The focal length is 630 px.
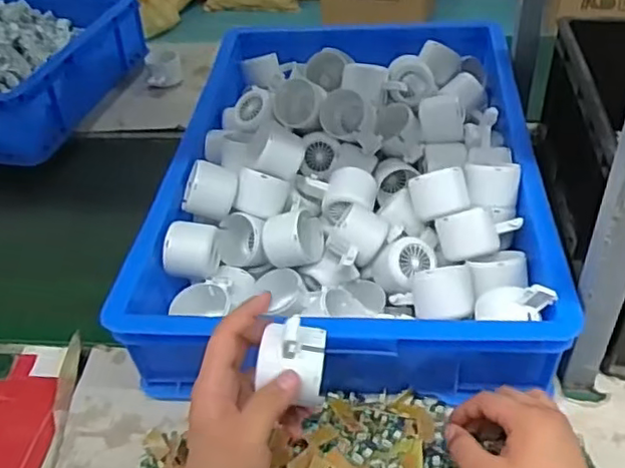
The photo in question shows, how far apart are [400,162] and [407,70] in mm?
148

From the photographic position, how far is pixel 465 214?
62.3 cm

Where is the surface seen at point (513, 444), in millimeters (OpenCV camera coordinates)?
(152, 158, 467)

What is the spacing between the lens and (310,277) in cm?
68.3

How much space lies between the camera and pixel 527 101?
2.876ft

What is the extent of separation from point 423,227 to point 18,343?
47.8cm

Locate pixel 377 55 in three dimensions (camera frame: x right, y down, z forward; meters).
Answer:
(0.105, -0.283, 0.995)

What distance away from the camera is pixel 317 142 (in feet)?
2.429

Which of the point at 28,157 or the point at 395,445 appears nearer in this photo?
the point at 395,445

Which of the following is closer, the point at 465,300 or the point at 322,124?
the point at 465,300

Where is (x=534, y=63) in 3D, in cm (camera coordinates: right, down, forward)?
(30.4, -23.3, 85.0)

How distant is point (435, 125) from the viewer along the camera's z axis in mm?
737

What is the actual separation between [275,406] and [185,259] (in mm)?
260

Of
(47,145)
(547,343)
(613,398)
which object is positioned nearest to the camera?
(547,343)

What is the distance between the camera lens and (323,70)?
2.761 feet

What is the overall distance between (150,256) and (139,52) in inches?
25.47

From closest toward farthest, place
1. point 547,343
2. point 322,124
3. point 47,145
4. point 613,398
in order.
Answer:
point 547,343 < point 613,398 < point 322,124 < point 47,145

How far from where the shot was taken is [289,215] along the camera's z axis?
688 mm

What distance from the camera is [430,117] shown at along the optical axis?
740 mm

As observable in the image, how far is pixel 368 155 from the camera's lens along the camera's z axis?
742 millimetres

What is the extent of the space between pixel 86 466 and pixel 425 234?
0.405m

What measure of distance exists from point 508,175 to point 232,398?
1.232 ft
